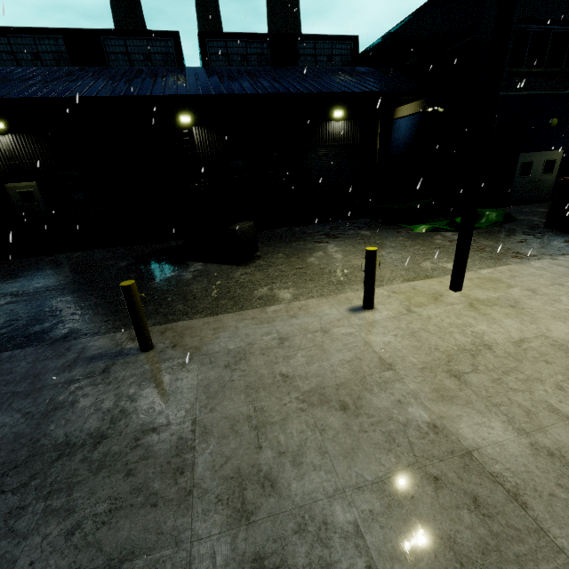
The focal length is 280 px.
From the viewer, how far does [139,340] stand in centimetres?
457

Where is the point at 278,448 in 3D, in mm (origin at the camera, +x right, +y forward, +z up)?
(-59, 2910, -1678)

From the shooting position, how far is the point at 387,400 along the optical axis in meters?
3.39

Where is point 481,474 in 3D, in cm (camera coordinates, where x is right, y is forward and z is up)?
(176, 255, -170)

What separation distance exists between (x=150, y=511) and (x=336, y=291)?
520 cm

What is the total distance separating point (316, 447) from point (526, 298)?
5243 mm

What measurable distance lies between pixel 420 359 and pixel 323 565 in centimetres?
276

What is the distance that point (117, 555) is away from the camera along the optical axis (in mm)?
2176

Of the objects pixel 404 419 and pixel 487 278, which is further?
pixel 487 278

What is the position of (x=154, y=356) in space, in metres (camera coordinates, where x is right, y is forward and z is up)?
(-2.07, 4.51, -1.15)

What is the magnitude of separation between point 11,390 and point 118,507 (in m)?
2.86

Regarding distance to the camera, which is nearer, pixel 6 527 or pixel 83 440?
pixel 6 527

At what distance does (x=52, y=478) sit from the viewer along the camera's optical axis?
277cm

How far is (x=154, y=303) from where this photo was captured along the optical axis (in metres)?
6.73

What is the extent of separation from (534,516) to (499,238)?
9901mm

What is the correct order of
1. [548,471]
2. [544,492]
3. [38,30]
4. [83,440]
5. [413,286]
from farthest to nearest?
1. [38,30]
2. [413,286]
3. [83,440]
4. [548,471]
5. [544,492]

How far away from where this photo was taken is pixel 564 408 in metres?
3.13

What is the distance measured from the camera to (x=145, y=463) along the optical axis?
9.36 ft

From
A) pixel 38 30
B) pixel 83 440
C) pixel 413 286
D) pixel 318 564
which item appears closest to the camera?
pixel 318 564

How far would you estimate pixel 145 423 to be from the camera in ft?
10.9

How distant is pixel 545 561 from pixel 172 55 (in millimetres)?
24343

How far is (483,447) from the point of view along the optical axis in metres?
2.78

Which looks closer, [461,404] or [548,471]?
[548,471]
